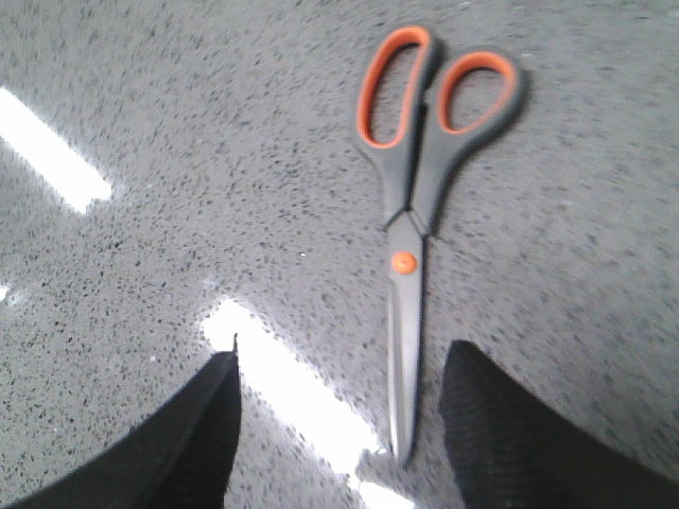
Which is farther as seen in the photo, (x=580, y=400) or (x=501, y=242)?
(x=501, y=242)

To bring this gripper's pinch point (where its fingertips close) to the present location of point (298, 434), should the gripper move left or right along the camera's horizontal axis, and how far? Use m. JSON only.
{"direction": "left", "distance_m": 0.020}

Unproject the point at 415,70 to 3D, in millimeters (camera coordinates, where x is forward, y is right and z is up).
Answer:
(246, 34, 82)

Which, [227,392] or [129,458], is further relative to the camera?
[227,392]

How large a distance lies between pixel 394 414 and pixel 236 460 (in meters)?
0.117

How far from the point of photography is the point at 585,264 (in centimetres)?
21.4

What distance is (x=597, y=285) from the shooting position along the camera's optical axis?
21.1 centimetres

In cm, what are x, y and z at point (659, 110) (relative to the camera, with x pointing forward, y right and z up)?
(22.5, 13.6, 5.7)

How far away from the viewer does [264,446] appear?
224 millimetres

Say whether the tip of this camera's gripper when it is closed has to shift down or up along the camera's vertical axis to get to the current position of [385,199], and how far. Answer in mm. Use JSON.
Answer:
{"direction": "up", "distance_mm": 52}

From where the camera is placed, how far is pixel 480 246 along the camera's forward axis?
22.6cm

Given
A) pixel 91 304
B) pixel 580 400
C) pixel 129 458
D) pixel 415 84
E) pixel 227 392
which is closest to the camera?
pixel 129 458

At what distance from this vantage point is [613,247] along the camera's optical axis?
0.213m

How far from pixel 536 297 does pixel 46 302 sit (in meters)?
0.241

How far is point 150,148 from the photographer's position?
28.5 centimetres

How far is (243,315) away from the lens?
0.799 feet

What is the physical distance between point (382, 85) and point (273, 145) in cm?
6.3

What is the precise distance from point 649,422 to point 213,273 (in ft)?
0.634

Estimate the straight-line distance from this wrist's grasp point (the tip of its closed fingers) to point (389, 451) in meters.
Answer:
0.109

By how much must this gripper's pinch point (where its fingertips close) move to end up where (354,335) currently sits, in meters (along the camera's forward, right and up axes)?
(0.111, 0.004, -0.009)

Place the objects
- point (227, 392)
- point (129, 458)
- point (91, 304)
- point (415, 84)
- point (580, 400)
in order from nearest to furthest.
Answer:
1. point (129, 458)
2. point (227, 392)
3. point (580, 400)
4. point (415, 84)
5. point (91, 304)

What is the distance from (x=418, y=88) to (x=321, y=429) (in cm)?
15.9

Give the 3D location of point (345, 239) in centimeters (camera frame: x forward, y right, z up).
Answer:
(24.2, 0.1, 0.2)

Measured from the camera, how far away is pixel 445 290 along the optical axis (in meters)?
0.224

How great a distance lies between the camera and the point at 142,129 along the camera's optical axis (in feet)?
0.952

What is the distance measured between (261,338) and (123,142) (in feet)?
0.462
